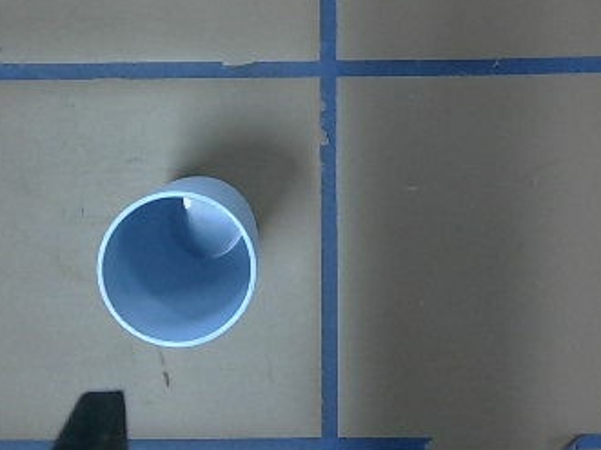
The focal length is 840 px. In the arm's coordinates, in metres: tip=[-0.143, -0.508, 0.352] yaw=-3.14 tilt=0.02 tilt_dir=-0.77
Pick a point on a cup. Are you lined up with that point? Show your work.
Cup: at (180, 251)
Where the gripper would land: (339, 148)
Error right in the image ≈ -0.098 m
Error up in the image ≈ -0.063 m
Image right, in the arm's axes = (cos(yaw), sin(yaw)) = (cos(-3.14), sin(-3.14)) = (-1.000, -0.002)
Image up, in the arm's axes = (-sin(yaw), cos(yaw)) = (0.002, -1.000)
Move = error right · image right + error up · image up = -0.098 · (-1.000, -0.002) + (-0.063) · (0.002, -1.000) = (0.098, 0.063) m
New position = tip + move = (-0.143, -0.508) + (0.098, 0.063) = (-0.045, -0.445) m
Length of the move = √(0.098² + 0.063²) = 0.117 m
Lined up (within 0.02 m)? 0.117 ≥ 0.02, so no
